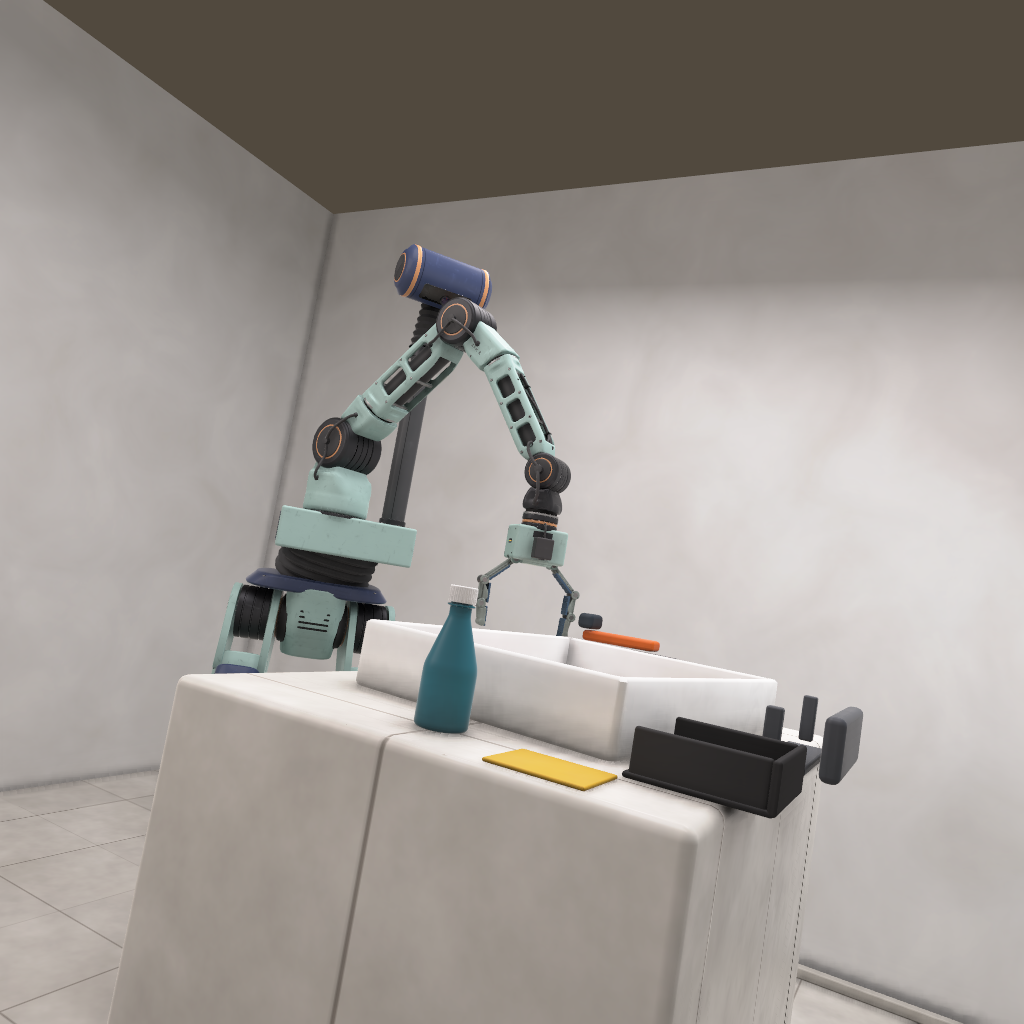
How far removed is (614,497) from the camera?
8.941 feet

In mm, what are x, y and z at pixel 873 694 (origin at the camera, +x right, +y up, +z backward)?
(1029, -520, -2256)

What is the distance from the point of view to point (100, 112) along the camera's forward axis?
261.7 centimetres

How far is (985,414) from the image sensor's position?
7.341 feet

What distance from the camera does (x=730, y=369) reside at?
2606 mm

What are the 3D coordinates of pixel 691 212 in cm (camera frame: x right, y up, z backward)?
(62.6, 104.5, -276.3)

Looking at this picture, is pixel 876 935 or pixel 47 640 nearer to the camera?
pixel 876 935

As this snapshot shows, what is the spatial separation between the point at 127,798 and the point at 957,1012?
8.416ft

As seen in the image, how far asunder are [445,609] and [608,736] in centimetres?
225.1

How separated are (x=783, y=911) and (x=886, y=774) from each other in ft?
4.66

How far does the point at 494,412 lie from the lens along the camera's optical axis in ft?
9.88

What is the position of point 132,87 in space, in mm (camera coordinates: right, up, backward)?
(-1295, 1449, -2704)

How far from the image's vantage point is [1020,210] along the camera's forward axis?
7.480ft

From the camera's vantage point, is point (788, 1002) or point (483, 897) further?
point (788, 1002)

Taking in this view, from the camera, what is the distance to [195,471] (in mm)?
3087

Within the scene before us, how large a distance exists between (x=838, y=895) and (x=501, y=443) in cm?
180.3

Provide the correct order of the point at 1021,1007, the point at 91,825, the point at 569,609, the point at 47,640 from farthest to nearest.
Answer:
1. the point at 47,640
2. the point at 91,825
3. the point at 1021,1007
4. the point at 569,609

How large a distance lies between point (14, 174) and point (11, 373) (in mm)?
599

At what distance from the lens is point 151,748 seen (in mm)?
3042

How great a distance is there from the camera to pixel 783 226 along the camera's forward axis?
2.60 m

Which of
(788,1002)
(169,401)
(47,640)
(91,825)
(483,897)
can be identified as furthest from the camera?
(169,401)

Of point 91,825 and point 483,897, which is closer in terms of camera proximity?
point 483,897

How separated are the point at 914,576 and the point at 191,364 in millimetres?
2599
